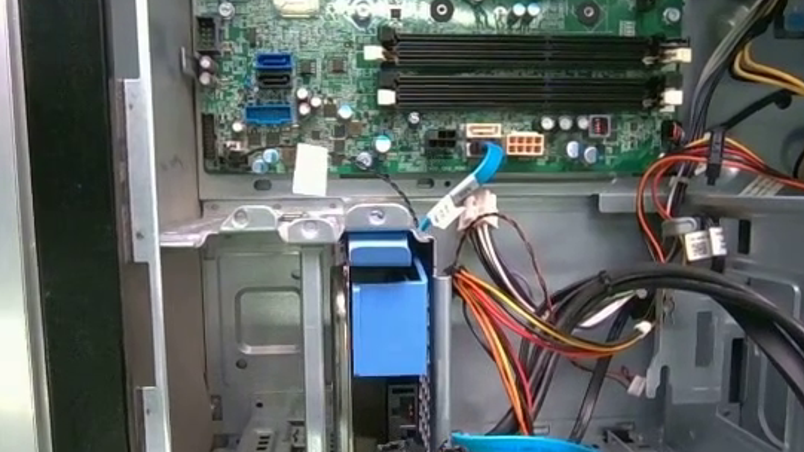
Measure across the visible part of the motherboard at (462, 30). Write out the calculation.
Actual size ≈ 24.7 cm
Endpoints: (195, 30), (681, 30)
Size in pixels = 681 - 195 = 486 px
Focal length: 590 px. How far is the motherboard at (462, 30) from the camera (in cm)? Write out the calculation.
Depth = focal length * actual size / size in pixels = 590 * 24.7 / 486 = 30.0 cm
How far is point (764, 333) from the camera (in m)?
0.225
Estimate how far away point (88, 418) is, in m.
0.144
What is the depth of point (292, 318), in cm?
32.1
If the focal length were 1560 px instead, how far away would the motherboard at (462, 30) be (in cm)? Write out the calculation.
Depth = focal length * actual size / size in pixels = 1560 * 24.7 / 486 = 79.3 cm
